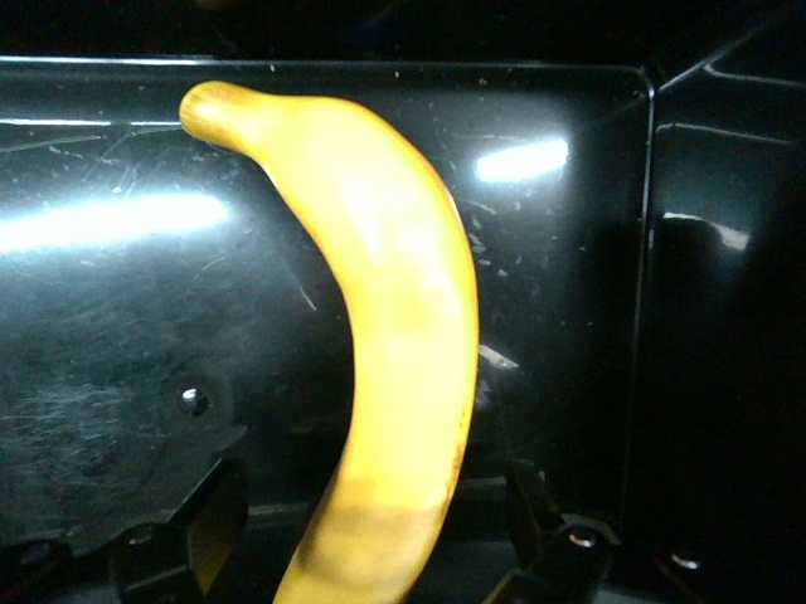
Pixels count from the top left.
Operator: Is the banana at [397, 341] left or right of the gripper, and by how much?
Robot: 8 mm right
